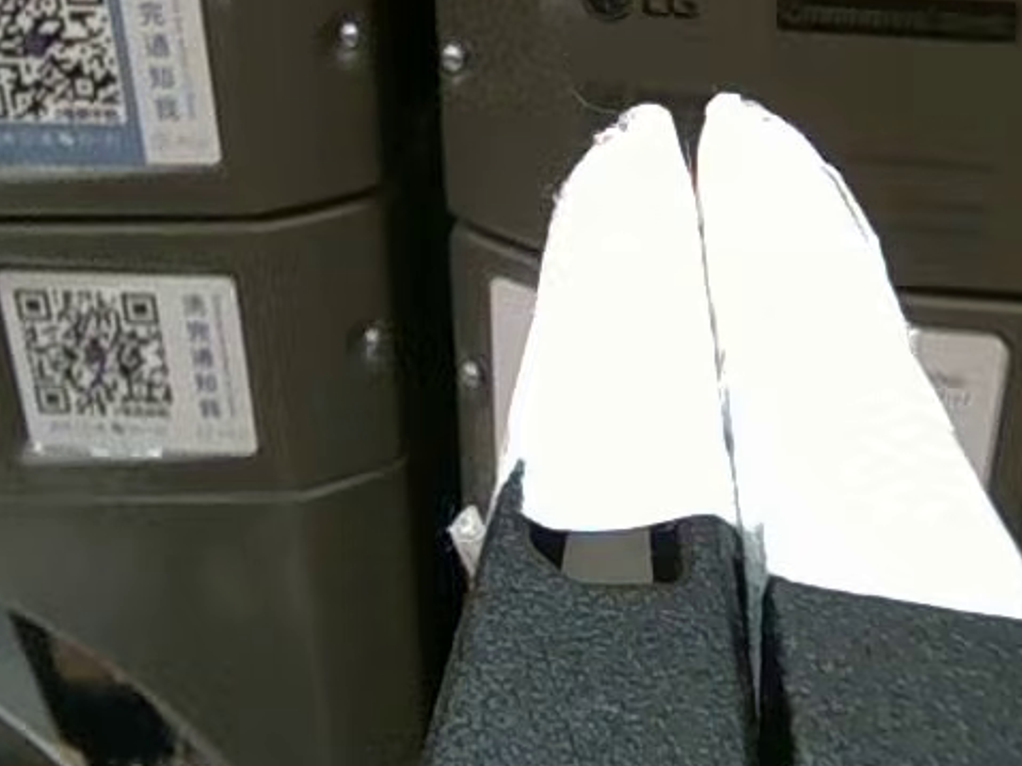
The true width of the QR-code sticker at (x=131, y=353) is 10 cm.
